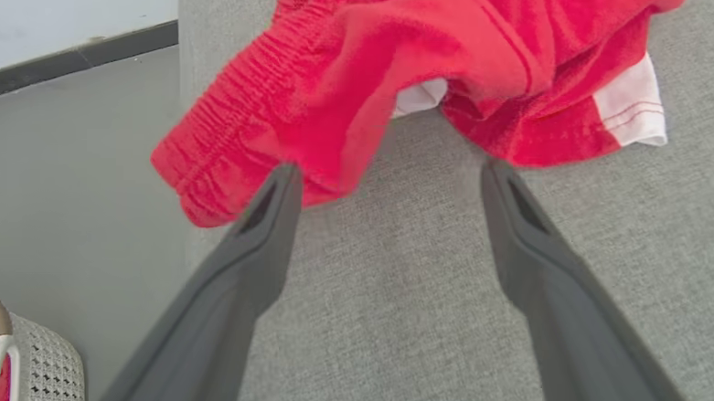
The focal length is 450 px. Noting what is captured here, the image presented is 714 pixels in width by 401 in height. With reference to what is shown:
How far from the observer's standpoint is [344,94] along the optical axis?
0.121 meters

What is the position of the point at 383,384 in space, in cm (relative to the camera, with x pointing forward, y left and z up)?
(16.6, -1.0, -6.5)

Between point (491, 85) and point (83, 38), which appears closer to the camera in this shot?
point (491, 85)

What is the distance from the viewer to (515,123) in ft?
0.588

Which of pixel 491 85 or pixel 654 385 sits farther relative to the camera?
pixel 491 85

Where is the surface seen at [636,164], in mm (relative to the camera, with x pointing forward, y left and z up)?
(181, -115, 15)

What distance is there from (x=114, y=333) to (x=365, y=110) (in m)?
0.568

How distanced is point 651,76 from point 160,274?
0.571 m

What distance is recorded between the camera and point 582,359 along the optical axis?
0.220ft

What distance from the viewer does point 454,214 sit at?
182mm

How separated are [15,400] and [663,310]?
48.5 centimetres

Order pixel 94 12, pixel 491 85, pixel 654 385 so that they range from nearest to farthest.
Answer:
pixel 654 385 < pixel 491 85 < pixel 94 12

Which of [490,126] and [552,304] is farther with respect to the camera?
[490,126]

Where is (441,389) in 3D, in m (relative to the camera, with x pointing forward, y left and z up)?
(0.162, -0.029, -0.065)

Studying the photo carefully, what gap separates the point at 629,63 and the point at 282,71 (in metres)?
0.150

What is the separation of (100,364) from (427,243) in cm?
52.9

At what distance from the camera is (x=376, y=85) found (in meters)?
0.118

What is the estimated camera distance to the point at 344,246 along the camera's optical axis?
18.7cm

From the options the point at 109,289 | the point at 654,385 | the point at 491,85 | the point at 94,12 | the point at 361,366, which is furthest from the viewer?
the point at 94,12

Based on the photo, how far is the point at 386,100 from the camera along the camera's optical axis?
0.116 meters

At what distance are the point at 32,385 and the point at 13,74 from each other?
22.46 inches

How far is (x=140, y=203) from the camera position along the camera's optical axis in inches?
25.08

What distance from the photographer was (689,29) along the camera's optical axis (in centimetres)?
20.5
